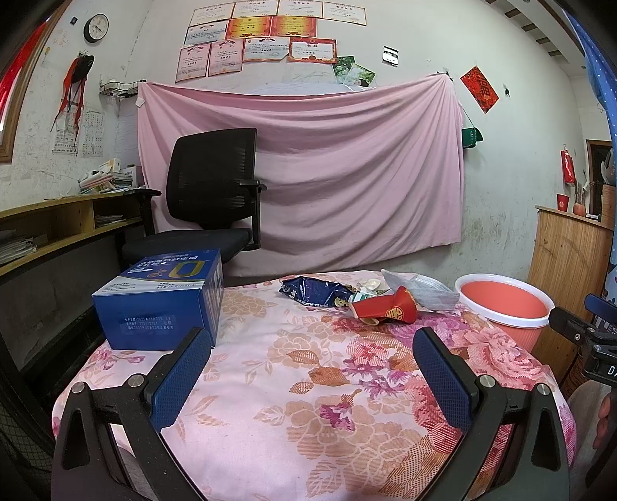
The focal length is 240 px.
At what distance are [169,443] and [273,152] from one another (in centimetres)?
116.9

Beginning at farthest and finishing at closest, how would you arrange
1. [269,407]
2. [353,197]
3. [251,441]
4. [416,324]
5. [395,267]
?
[395,267]
[353,197]
[416,324]
[269,407]
[251,441]

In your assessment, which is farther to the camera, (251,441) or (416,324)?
(416,324)

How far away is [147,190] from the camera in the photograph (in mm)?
812

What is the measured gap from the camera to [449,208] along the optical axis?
1205 millimetres

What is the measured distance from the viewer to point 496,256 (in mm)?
1399

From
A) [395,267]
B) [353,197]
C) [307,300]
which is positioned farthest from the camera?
[395,267]

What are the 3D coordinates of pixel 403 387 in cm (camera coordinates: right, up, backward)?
(7.9, -11.2, -16.3)

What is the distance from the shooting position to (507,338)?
215 mm

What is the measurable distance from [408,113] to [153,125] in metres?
1.367

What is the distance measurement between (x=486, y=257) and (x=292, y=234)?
4.570ft

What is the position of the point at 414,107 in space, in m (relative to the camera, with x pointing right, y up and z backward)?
(0.598, 0.820, -1.090)

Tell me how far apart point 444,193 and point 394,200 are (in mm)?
338

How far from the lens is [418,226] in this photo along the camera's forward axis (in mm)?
1236

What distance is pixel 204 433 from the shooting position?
11.0 cm

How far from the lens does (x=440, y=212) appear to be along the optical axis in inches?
48.17

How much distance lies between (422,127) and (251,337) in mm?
1377

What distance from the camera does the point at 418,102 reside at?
1.085 meters

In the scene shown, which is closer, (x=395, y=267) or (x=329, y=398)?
(x=329, y=398)

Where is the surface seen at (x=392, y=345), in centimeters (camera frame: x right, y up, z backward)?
(8.7, -9.8, -22.3)

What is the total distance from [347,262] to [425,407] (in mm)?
1118

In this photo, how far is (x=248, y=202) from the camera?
924 millimetres
